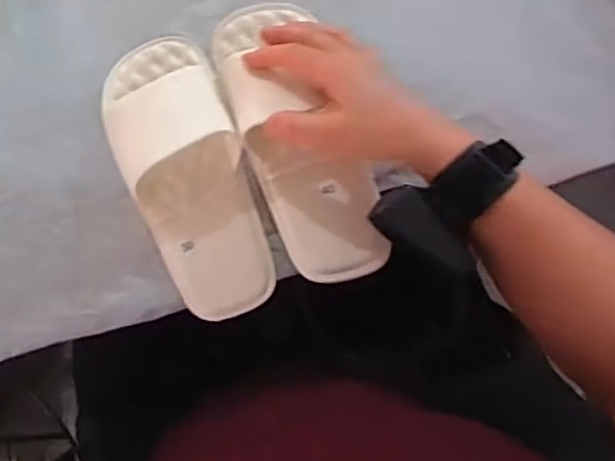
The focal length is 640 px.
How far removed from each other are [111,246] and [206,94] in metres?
0.152

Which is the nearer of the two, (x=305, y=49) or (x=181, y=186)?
(x=305, y=49)

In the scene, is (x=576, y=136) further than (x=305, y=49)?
Yes

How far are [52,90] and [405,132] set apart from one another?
0.984 feet

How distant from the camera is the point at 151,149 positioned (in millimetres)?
497

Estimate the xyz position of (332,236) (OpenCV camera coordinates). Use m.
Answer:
(0.015, 0.003, 0.498)

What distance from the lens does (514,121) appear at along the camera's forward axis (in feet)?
1.768

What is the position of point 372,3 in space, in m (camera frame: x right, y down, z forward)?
(0.052, -0.194, 0.552)

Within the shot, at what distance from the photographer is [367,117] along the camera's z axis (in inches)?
17.70

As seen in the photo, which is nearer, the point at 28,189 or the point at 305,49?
the point at 305,49

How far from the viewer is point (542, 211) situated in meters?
0.434

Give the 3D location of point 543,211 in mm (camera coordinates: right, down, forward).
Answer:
(142, -14, 434)

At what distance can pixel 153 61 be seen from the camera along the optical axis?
0.526 m

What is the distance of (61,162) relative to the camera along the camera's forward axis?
0.522 m

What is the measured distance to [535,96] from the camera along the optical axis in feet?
1.752

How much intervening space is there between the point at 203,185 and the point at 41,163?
144 millimetres

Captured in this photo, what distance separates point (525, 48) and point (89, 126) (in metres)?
0.357

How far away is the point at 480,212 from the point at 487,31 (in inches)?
6.88

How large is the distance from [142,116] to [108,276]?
0.139 metres

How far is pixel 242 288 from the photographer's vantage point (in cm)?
51.9

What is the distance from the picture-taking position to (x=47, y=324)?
0.528m
